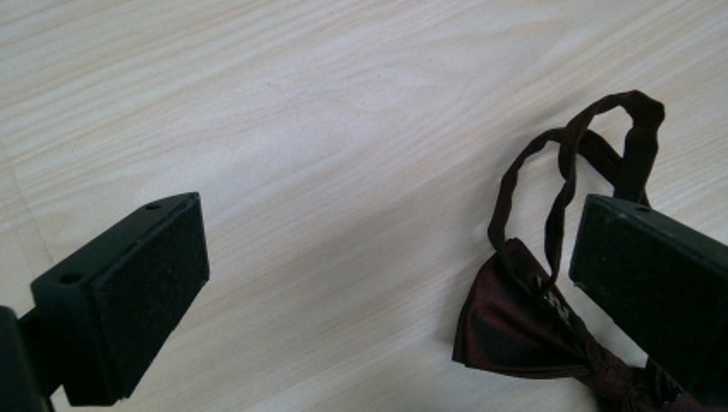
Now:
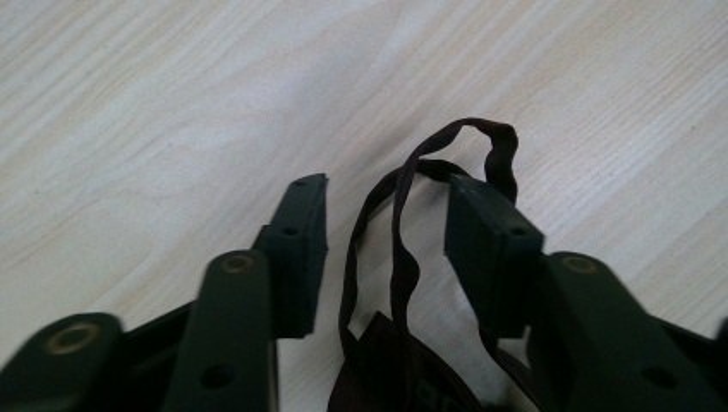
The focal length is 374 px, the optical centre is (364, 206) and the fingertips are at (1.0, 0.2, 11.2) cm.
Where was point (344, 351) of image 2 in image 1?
[494, 247]
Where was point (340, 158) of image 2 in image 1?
[502, 119]
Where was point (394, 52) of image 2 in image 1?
[555, 56]
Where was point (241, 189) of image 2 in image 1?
[424, 121]
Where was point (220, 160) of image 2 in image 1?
[413, 96]
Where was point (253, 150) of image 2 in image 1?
[439, 95]
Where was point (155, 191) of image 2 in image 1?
[358, 105]
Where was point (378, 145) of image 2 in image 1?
[532, 116]
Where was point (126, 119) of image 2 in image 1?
[350, 50]
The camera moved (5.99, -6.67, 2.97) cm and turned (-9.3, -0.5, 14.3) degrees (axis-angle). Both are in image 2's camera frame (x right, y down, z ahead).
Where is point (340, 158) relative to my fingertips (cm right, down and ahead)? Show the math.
Match in image 1: (502, 119)
Lens distortion: small
Without the rotation = (502, 119) rotated by (9.3, 0.5, -14.3) degrees = (479, 17)
Shift in y = 17 - 158 = -141 px
Pixels from centre = 17 - 206 = -189 px
Depth = (focal length * move down - pixels from centre * move ahead) / shift = (374 * (-6.67) - (-189) * 2.97) / (-141) = (-2494.58 - (-561.33)) / (-141) = -1933.25 / (-141) = 13.7 cm
Right of the camera = (x - centre x) * depth / focal length = (340 - 364) * 13.7 / 374 = -0.9 cm
Down from the camera = (y - centre y) * depth / focal length = (158 - 206) * 13.7 / 374 = -1.8 cm
From the fingertips = (right, down, depth) - fingertips = (-0.9, -1.8, 13.7) - (1.0, 0.2, 11.2) = (-1.9, -2.0, 2.5) cm
Between the fingers? no
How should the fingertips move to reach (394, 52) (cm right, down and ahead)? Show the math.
Match in image 1: (555, 56)
Lens distortion: small
Without the rotation = (555, 56) rotated by (9.3, 0.5, -14.3) degrees = (522, -70)
Shift in x = 522 - 394 = 128 px
Pixels from centre = 522 - 364 = 158 px
Depth = (focal length * move right - pixels from centre * move ahead) / shift = (374 * 5.99 - 158 * 2.97) / 128 = (2240.26 - 469.26) / 128 = 1771 / 128 = 13.8 cm
Right of the camera = (x - centre x) * depth / focal length = (394 - 364) * 13.8 / 374 = 1.1 cm
Down from the camera = (y - centre y) * depth / focal length = (52 - 206) * 13.8 / 374 = -5.7 cm
From the fingertips = (right, down, depth) - fingertips = (1.1, -5.7, 13.8) - (1.0, 0.2, 11.2) = (0.1, -5.9, 2.6) cm
Between the fingers? no
